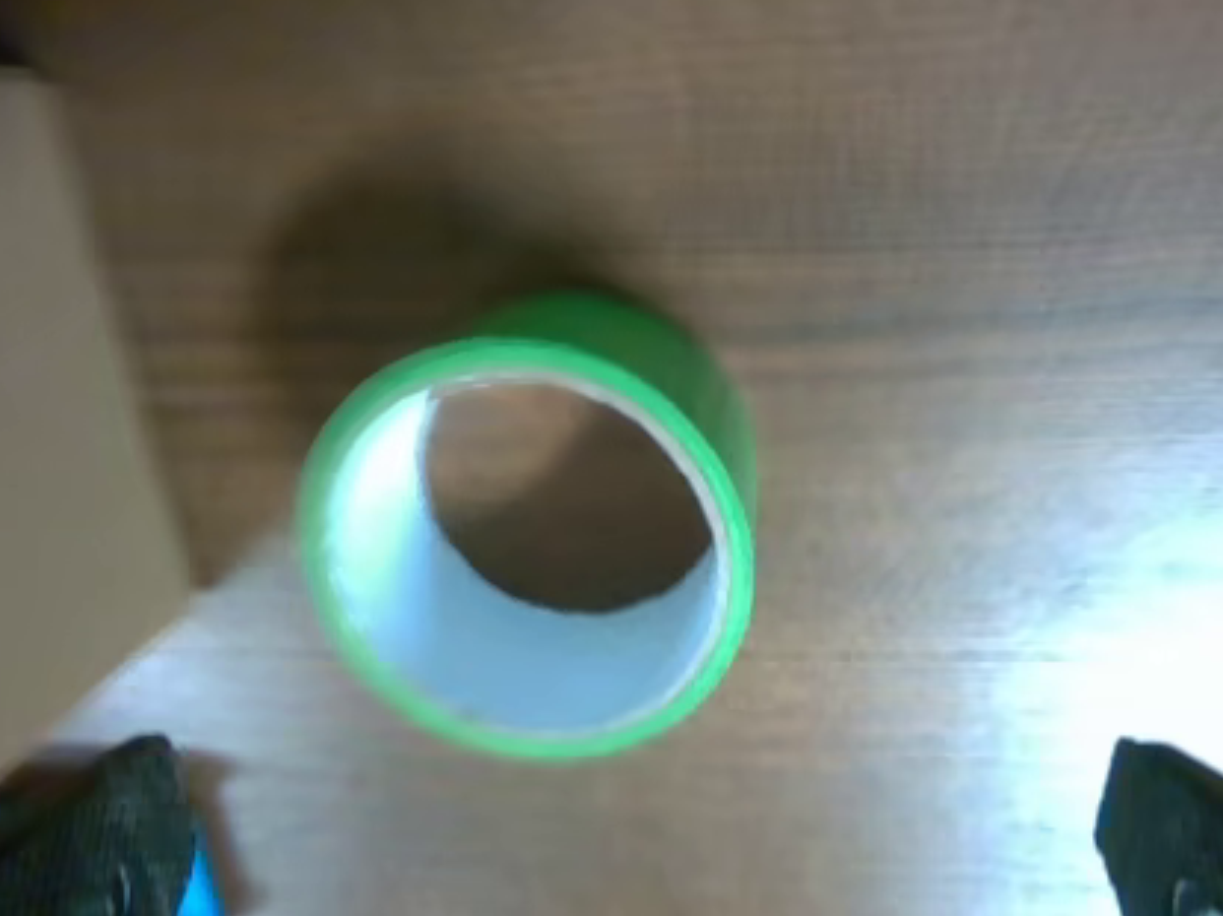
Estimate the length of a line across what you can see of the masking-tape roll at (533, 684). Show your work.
True size ~ 8.4 cm
Opposite edges: (299, 525), (751, 525)
Size in pixels = 751 - 299 = 452 px
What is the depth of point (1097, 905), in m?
0.249
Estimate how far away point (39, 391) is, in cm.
20.2
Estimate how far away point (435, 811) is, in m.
0.264
